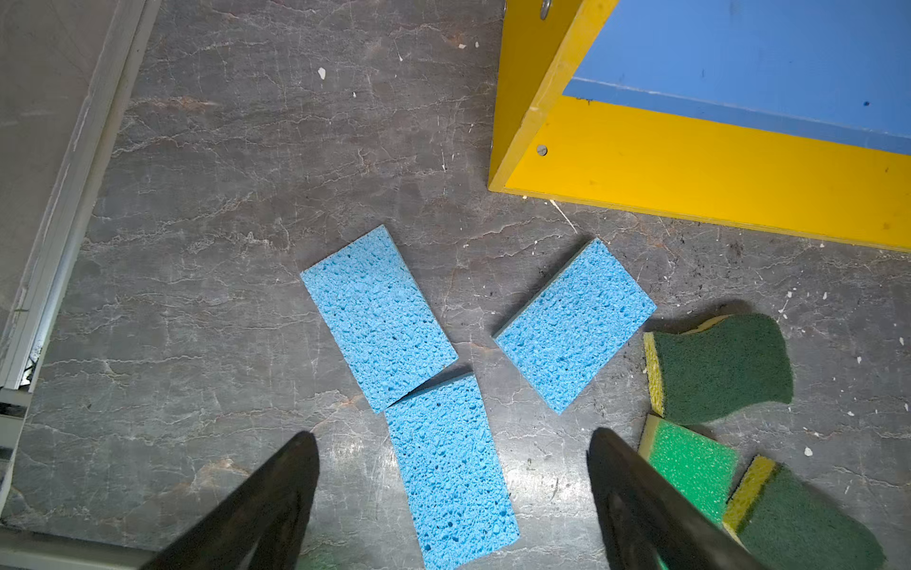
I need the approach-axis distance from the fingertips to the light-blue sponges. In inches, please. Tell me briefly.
Estimated 3.6 in.
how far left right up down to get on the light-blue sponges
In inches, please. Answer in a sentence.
It needs 0.1 in left and 5.8 in down.
